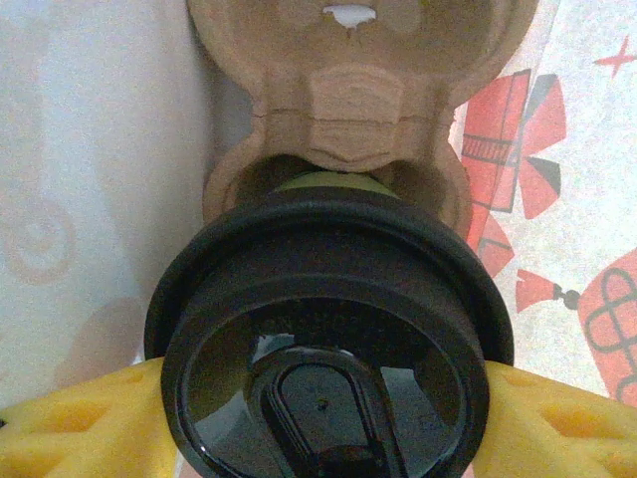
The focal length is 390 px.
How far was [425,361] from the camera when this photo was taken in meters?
0.074

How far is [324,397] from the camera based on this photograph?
79mm

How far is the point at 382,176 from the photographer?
6.12 inches

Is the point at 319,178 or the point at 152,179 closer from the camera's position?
the point at 152,179

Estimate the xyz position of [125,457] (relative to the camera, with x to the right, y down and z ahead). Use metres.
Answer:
(-0.033, 0.038, 0.066)

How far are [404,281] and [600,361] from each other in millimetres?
62

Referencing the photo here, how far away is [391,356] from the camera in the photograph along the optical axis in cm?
7.4

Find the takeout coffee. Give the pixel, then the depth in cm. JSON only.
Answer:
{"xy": [328, 359], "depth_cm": 7.4}

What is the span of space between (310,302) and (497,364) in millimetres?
46

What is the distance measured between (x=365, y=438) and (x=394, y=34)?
13.8 centimetres

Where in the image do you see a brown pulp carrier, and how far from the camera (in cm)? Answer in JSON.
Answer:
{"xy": [348, 90], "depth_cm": 12.7}

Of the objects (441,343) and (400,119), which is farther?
(400,119)

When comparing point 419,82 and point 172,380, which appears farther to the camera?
point 419,82

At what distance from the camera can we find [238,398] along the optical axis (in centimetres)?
8.0

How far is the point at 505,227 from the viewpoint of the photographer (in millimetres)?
133

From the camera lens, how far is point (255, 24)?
0.414 ft

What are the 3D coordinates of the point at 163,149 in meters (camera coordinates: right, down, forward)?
(-0.044, -0.025, 0.109)

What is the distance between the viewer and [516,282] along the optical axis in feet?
0.416

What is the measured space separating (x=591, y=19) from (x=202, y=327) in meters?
0.120
